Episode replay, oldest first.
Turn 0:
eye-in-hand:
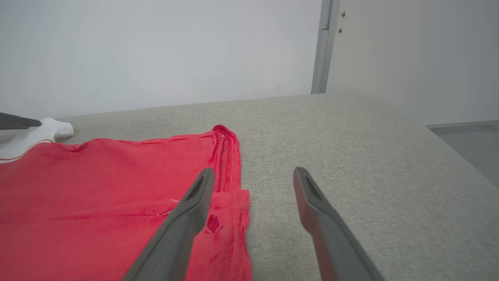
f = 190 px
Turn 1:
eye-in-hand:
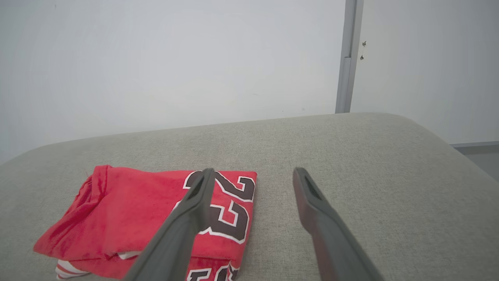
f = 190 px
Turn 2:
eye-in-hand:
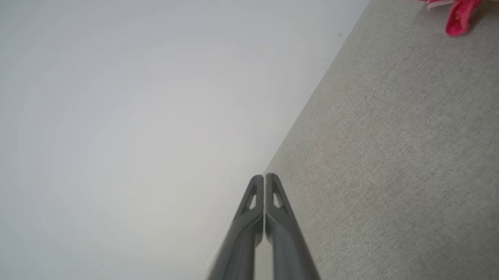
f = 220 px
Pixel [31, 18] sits 44 centimetres from the camera.
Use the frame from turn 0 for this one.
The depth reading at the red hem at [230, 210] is 18 centimetres.
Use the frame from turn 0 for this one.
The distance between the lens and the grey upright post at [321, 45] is 53 centimetres.
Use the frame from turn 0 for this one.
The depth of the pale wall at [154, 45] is 48 centimetres.
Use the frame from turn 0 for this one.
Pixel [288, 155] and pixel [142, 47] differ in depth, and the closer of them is pixel [288, 155].
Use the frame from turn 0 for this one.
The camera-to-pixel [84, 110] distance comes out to 56 centimetres.
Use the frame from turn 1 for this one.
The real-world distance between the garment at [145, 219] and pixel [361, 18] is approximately 66 centimetres.
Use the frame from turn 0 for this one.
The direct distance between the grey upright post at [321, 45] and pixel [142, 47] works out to 47 centimetres.
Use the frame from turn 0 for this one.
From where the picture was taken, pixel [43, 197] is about 21 centimetres away.
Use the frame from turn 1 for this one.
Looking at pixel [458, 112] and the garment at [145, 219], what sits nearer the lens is the garment at [145, 219].
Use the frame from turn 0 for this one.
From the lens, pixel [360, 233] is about 17 centimetres away.
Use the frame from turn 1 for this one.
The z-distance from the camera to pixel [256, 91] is 60 centimetres.
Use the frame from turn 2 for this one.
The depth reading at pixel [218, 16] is 49 centimetres.
